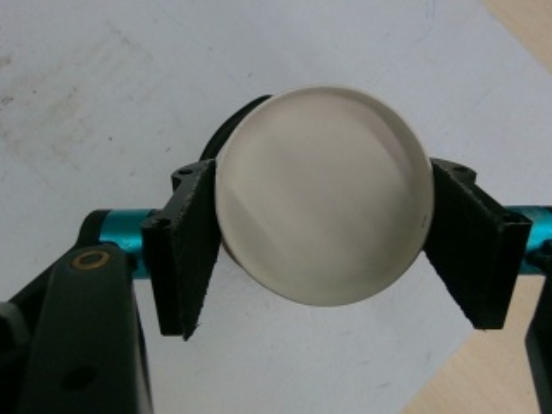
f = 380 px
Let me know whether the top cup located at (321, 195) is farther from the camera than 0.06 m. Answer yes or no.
yes
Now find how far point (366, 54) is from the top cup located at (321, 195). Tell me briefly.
The distance of the top cup located at (321, 195) from point (366, 54) is about 0.246 m.
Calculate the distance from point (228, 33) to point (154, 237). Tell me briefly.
The segment joining point (228, 33) and point (154, 237) has a length of 0.269 m.
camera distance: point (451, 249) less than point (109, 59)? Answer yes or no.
yes
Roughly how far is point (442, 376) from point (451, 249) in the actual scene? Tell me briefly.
The distance of point (442, 376) from point (451, 249) is about 0.249 m.
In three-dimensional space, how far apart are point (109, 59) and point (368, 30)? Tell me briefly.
Point (109, 59) and point (368, 30) are 0.209 m apart.
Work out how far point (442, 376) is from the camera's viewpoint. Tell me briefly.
The distance between the lens and point (442, 376) is 0.290 m.
